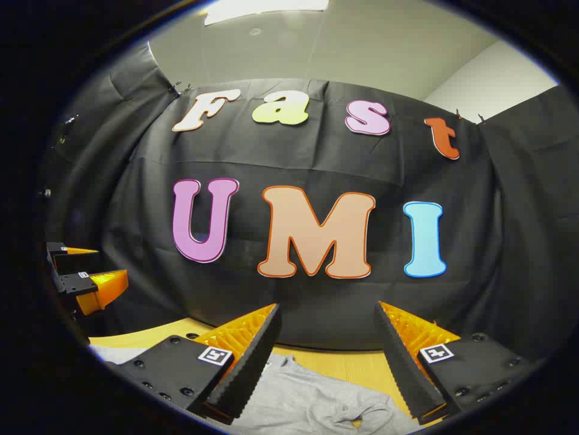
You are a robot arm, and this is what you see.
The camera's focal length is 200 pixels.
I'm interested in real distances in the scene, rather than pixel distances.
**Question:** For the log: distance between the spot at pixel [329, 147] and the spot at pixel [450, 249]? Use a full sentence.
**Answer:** In the real scene, the spot at pixel [329, 147] and the spot at pixel [450, 249] are separated by 64 centimeters, point to point.

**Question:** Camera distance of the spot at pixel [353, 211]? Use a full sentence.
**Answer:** The range from the camera to the spot at pixel [353, 211] is 62 centimeters.

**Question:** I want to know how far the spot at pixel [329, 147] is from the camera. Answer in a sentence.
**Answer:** The camera's distance to the spot at pixel [329, 147] comes out to 68 centimeters.

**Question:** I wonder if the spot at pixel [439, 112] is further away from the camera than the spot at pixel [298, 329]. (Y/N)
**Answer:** Y

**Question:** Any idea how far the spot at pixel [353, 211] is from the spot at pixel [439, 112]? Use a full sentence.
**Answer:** The distance of the spot at pixel [353, 211] from the spot at pixel [439, 112] is about 95 centimeters.

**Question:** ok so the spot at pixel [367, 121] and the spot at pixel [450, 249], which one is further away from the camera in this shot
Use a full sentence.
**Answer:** Of the spot at pixel [367, 121] and the spot at pixel [450, 249], the camera is farther from the spot at pixel [367, 121].

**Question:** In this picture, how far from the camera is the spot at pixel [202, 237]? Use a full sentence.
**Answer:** Along the camera's viewing axis, the spot at pixel [202, 237] is 62 centimeters out.

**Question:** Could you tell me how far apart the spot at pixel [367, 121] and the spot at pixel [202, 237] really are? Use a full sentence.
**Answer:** A string stretched from the spot at pixel [367, 121] to the spot at pixel [202, 237] would measure 84 centimeters.

